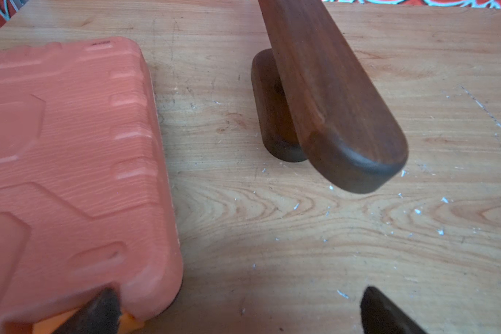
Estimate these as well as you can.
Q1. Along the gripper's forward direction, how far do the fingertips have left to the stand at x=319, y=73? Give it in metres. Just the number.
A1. 0.067

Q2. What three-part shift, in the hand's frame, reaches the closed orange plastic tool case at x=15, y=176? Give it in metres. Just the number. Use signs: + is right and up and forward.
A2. (-0.107, 0.028, 0.040)

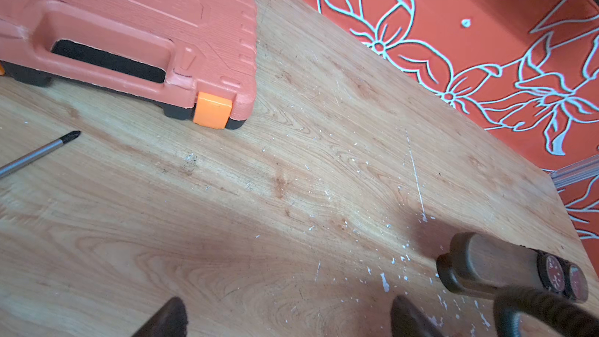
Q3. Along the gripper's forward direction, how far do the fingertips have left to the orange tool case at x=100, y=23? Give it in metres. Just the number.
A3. 0.177

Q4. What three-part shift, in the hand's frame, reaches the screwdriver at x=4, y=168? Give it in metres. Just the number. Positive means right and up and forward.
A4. (-0.208, 0.005, 0.100)

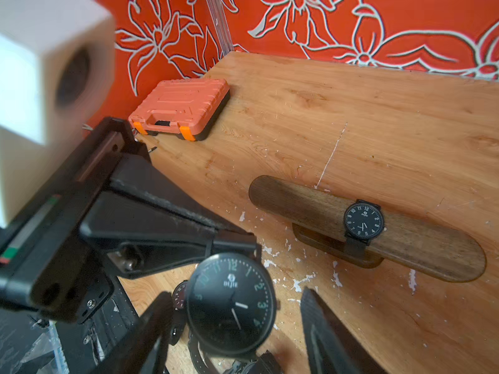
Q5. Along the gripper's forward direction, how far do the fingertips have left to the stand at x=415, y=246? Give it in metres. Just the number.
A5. 0.109

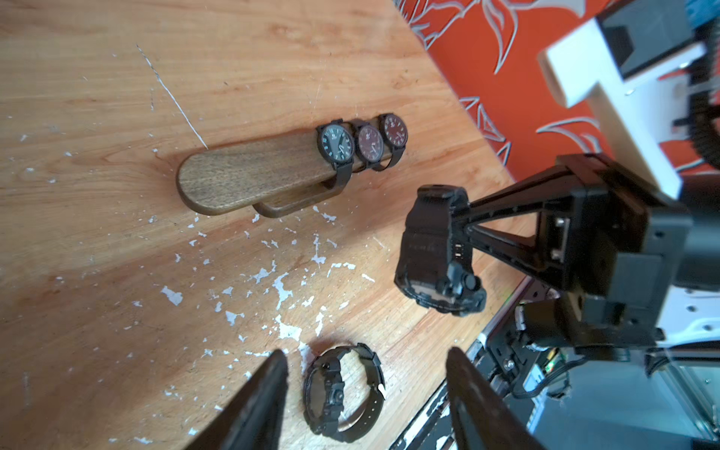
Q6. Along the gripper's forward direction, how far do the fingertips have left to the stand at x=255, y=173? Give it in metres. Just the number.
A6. 0.154

